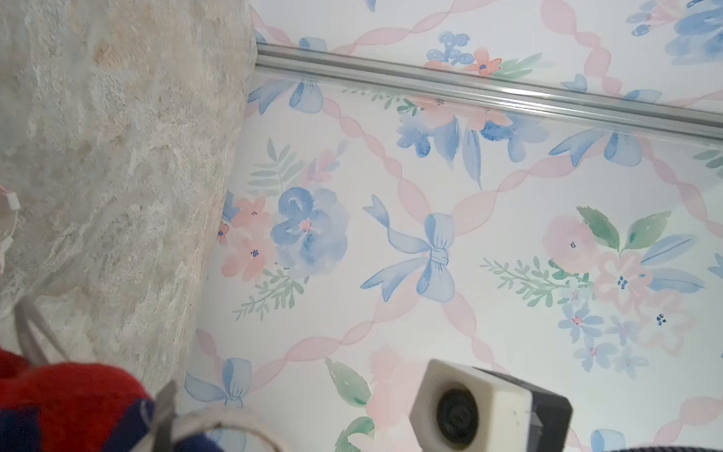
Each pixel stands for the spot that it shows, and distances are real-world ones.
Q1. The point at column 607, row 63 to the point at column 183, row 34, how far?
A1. 63.0 cm

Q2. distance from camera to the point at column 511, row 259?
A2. 72.9 cm

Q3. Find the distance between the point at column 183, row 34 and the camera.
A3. 39.6 cm

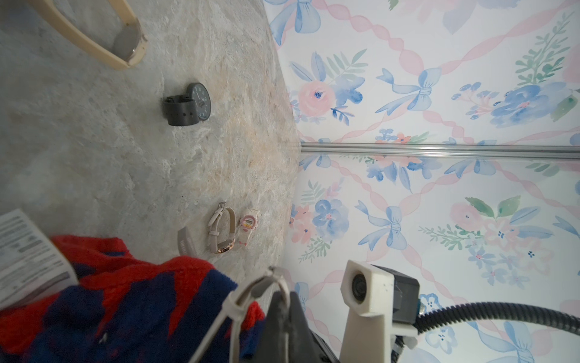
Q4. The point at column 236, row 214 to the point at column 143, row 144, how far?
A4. 19.9 cm

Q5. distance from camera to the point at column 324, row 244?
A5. 72.5 cm

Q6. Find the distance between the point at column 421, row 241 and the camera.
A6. 65.8 cm

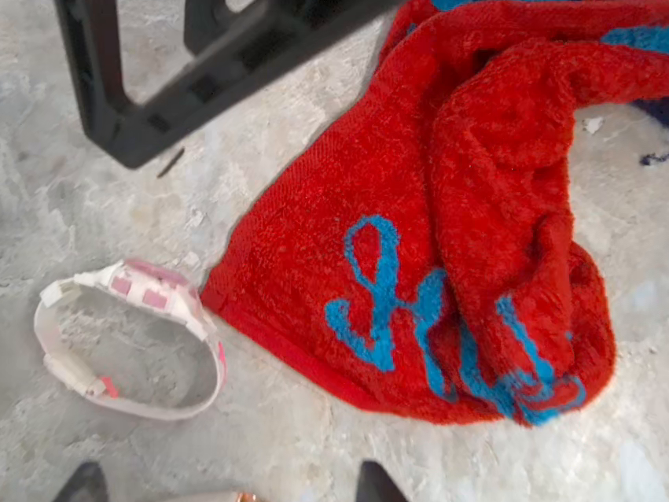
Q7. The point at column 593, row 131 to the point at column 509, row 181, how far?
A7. 5.1 cm

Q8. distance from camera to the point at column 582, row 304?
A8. 20.3 cm

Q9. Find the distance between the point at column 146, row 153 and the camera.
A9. 10.2 cm

